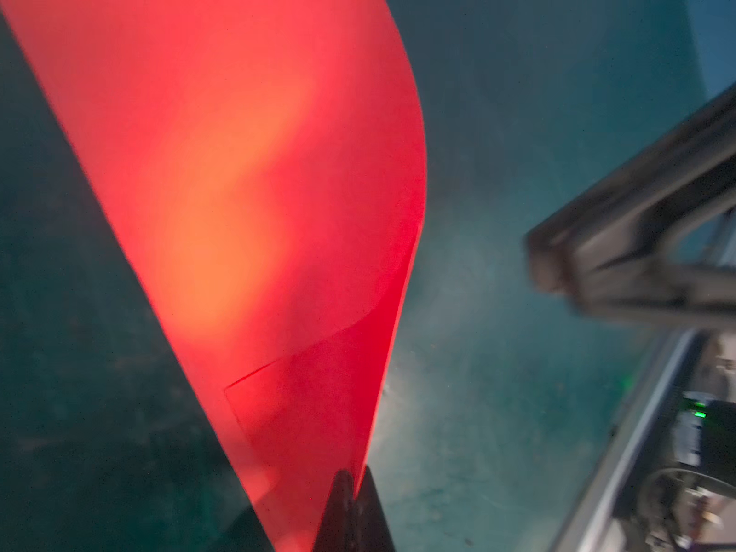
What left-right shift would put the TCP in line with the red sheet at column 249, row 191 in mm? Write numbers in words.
thirty millimetres to the left
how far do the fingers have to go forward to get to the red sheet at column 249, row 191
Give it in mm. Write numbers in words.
thirty-five millimetres
